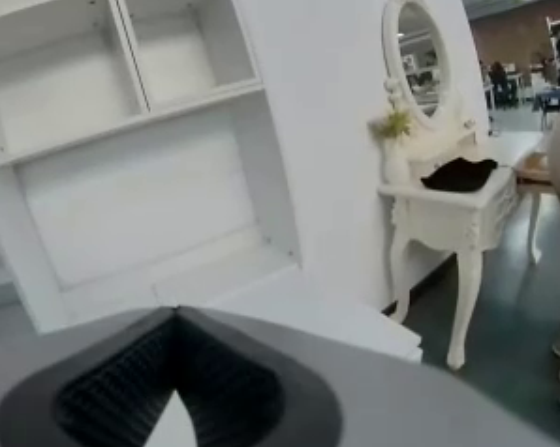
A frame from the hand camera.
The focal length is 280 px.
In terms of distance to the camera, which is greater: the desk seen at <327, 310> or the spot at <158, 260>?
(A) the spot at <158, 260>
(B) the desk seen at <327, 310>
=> (A) the spot at <158, 260>
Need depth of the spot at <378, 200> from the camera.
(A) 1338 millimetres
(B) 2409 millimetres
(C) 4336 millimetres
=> (A) 1338 millimetres
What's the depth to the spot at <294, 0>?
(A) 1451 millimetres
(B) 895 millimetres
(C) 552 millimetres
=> (B) 895 millimetres
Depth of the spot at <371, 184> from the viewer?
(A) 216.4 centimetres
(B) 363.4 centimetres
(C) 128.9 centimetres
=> (C) 128.9 centimetres
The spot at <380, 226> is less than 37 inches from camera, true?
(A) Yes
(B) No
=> (B) No
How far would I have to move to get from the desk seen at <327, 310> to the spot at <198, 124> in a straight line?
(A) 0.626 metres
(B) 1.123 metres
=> (A) 0.626 metres
